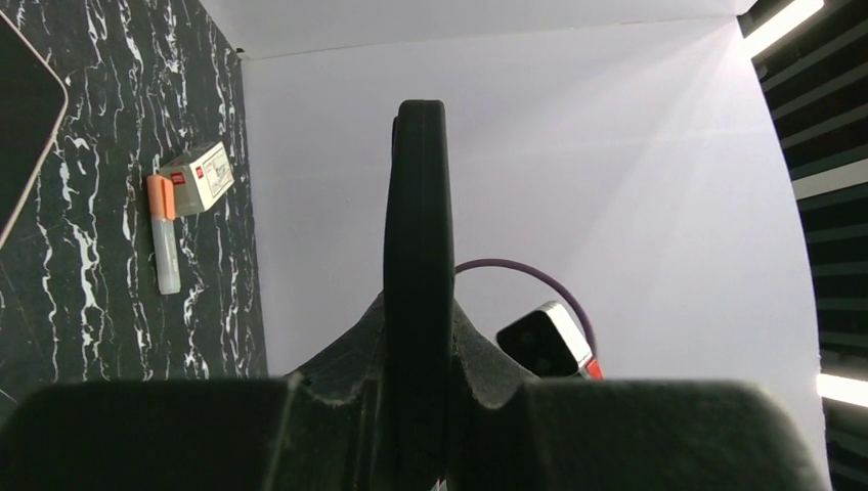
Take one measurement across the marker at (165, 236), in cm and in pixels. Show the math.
Real size ~ 11.4 cm
Opposite edges: (158, 176), (172, 292)
Size in pixels = sqrt((172 - 158)**2 + (292 - 176)**2) = 117 px
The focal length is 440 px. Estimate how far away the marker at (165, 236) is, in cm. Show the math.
Depth = focal length * real size / size in pixels = 440 * 11.4 / 117 = 42.9 cm
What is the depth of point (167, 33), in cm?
51.3
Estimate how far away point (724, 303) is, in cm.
78.0
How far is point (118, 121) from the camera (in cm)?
39.7
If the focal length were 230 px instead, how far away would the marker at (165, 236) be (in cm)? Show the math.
Depth = focal length * real size / size in pixels = 230 * 11.4 / 117 = 22.4 cm
